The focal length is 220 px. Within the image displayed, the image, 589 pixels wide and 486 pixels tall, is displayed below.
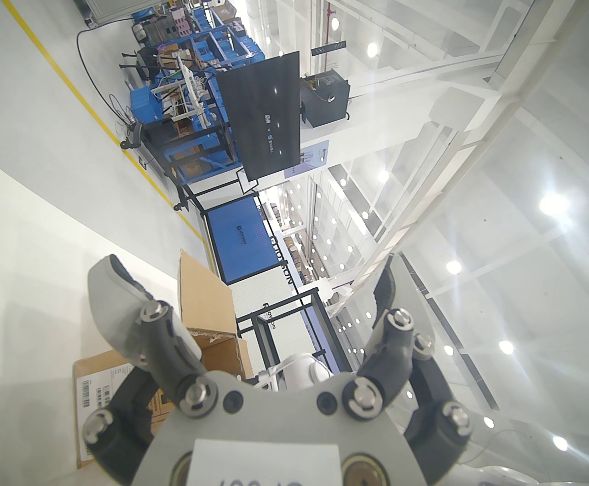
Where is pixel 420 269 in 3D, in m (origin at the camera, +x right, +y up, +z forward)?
(3.400, -0.532, 5.285)

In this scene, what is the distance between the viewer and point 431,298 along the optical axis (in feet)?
17.04

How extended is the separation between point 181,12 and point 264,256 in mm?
5163

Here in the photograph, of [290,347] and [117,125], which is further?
[290,347]

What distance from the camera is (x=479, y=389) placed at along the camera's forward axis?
435.9 cm

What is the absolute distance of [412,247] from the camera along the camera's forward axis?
211.42 inches

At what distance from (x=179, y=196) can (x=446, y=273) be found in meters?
5.53

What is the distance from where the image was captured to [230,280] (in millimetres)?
3528

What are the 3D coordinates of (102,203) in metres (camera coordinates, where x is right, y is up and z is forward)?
(-1.233, 0.303, 1.464)

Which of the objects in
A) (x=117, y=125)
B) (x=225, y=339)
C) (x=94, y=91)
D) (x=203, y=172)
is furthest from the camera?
(x=203, y=172)

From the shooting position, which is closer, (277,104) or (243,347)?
(243,347)

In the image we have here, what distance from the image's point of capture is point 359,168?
5.17 metres

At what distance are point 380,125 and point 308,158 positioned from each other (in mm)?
1323

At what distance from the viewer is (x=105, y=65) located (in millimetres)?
2137

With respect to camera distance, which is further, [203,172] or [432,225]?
[432,225]

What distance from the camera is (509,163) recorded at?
10.884 ft

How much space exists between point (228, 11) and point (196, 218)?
14.958 feet

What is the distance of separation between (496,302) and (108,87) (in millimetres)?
6779

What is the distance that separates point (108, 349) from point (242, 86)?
8.101 feet

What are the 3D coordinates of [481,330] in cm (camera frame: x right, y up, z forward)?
(418.7, -173.9, 436.8)

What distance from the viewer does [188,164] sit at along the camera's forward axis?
10.262 feet

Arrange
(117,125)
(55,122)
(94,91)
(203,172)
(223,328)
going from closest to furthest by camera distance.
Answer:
1. (223,328)
2. (55,122)
3. (94,91)
4. (117,125)
5. (203,172)

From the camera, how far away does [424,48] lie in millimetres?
3171
